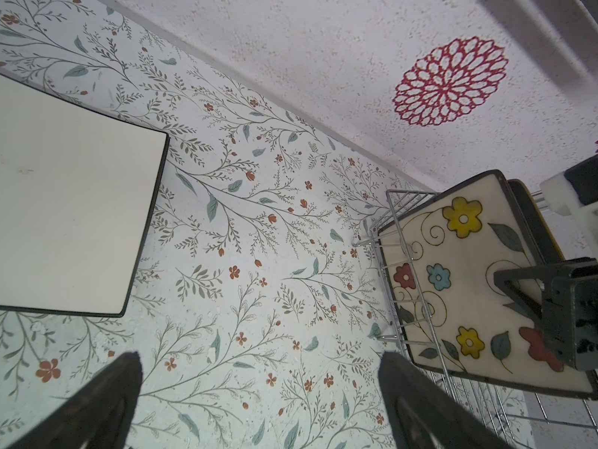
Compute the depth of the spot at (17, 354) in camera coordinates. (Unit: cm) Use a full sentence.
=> The spot at (17, 354) lies at roughly 19.2 centimeters from the camera.
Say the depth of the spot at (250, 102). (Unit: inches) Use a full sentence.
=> The spot at (250, 102) is at a depth of 17.9 inches.
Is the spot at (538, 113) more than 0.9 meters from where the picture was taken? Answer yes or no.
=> No.
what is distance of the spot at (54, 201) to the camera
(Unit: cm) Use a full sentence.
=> From where the picture was taken, the spot at (54, 201) is about 22.6 centimeters away.
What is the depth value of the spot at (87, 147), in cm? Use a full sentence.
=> The depth of the spot at (87, 147) is 25.6 centimeters.
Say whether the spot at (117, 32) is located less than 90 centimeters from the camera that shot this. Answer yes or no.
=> Yes.
